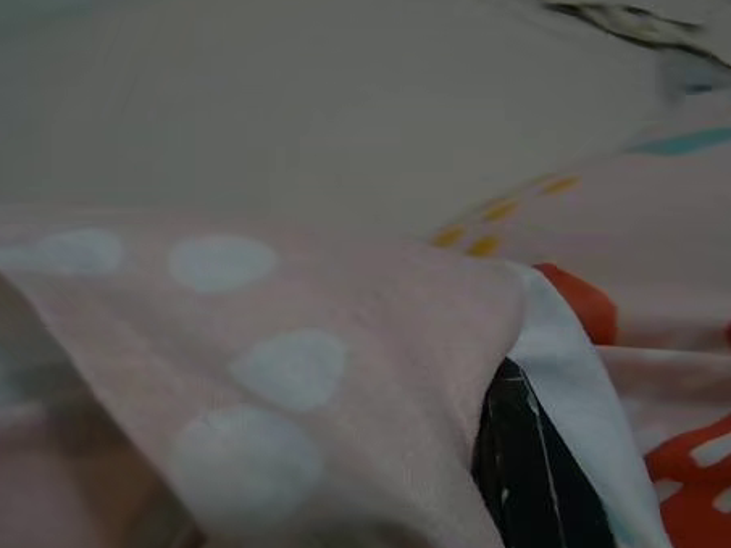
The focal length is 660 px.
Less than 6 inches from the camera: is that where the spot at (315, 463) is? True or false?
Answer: True.
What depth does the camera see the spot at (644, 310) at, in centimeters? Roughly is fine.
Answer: 19
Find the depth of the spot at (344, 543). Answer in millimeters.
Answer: 63
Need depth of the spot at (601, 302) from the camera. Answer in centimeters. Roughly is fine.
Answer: 19
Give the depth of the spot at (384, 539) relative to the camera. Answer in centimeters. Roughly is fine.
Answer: 6
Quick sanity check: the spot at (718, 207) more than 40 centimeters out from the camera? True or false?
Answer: False.
